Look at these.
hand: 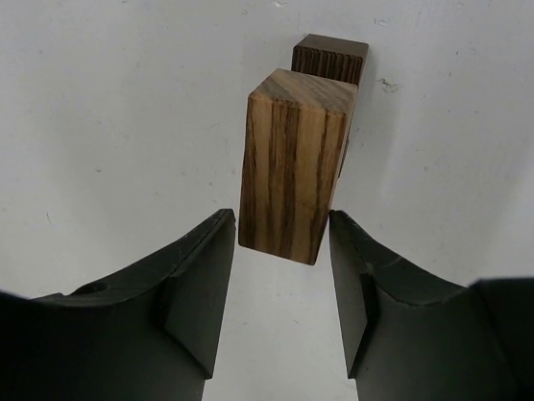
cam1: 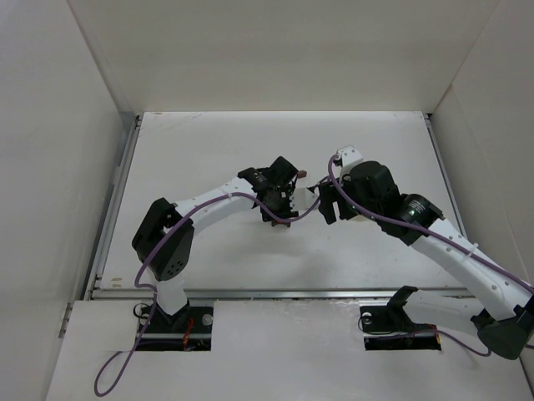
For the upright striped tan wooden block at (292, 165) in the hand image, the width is 3.0 centimetres.
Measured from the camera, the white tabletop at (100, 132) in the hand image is 24.1 centimetres away.
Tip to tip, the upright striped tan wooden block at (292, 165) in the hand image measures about 6.4 centimetres.
